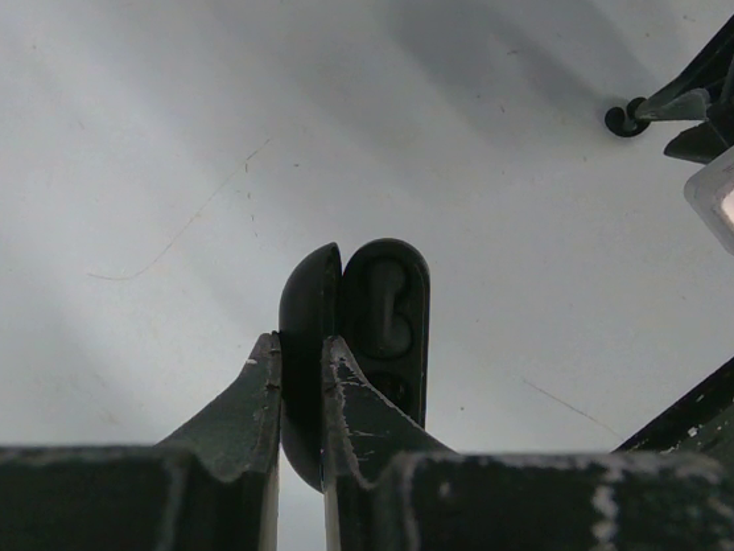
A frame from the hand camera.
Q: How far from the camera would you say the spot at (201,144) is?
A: 39.1cm
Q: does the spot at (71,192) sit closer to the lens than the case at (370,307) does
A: no
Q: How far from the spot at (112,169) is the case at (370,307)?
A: 31.4cm
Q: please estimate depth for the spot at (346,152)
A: 38.9cm
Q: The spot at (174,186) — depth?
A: 39.2cm
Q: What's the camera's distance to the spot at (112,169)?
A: 39.2cm
